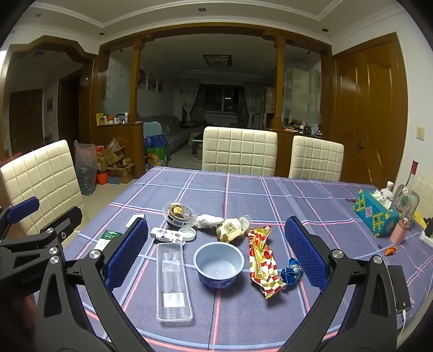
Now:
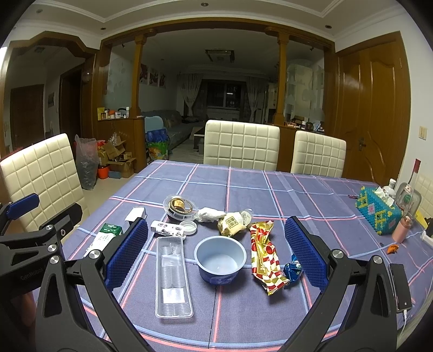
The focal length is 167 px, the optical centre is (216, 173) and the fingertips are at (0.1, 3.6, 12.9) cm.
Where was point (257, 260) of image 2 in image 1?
[255, 264]
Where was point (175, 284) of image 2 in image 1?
[175, 289]
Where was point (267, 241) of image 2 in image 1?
[265, 246]
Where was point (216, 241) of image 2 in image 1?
[214, 247]
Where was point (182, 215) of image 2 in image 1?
[181, 221]
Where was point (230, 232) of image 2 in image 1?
[229, 238]
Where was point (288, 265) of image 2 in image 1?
[285, 269]
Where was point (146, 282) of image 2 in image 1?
[146, 286]
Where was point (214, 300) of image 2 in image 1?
[213, 303]
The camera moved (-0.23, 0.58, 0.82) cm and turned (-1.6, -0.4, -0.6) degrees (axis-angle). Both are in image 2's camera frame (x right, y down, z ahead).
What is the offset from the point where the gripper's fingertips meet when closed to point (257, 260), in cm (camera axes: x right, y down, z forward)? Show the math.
In image 1: (255, 264)
Lens distortion: too large to triangulate
Estimated depth ≈ 27.5 cm
Right of the camera ≈ 7.7 cm
Down from the camera ≈ 16.1 cm
Offset = (right, down, depth) − fingertips = (7.7, 16.1, 27.5) − (0.1, 3.6, 12.9) = (7.6, 12.5, 14.6) cm
If I closed now, would that point be between the fingertips? no
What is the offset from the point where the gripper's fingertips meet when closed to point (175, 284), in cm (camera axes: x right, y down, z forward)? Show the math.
In image 1: (175, 289)
Lens distortion: too large to triangulate
Estimated depth ≈ 23.1 cm
Right of the camera ≈ -6.9 cm
Down from the camera ≈ 18.8 cm
Offset = (right, down, depth) − fingertips = (-6.9, 18.8, 23.1) − (0.1, 3.6, 12.9) = (-7.0, 15.2, 10.2) cm
If I closed now, would that point be between the fingertips? no
